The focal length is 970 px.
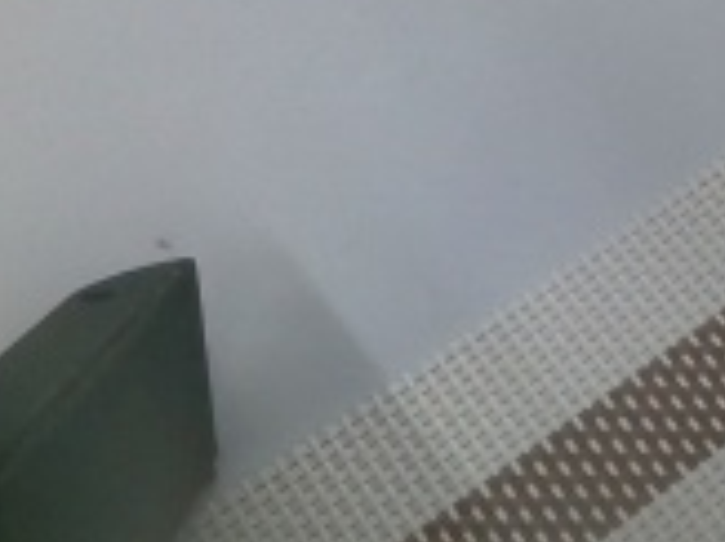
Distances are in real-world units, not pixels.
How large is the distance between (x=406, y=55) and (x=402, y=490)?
53mm

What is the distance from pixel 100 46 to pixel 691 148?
0.07 metres

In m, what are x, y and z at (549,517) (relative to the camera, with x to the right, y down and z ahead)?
(0.019, 0.025, 0.099)

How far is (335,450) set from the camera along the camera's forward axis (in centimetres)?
10.4

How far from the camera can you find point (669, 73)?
0.11m

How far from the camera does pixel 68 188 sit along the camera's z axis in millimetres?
119

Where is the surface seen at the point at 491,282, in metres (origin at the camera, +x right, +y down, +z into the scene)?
(0.015, 0.001, 0.108)

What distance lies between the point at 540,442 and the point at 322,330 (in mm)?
27

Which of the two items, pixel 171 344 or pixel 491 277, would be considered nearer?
pixel 171 344

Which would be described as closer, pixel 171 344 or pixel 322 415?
pixel 171 344

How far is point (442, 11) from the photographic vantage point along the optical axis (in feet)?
0.40

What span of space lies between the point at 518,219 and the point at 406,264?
1.4cm

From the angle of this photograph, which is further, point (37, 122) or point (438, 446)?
point (37, 122)

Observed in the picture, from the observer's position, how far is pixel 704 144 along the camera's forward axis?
11.0 cm

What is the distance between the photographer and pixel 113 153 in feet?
0.39

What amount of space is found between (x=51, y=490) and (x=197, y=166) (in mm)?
57

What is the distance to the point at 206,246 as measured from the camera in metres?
0.11

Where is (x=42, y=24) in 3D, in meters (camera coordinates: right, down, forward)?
(-0.040, -0.031, 0.128)

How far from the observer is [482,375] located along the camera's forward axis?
105mm

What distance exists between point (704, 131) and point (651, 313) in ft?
0.08

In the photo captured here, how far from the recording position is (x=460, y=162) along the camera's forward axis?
114 millimetres
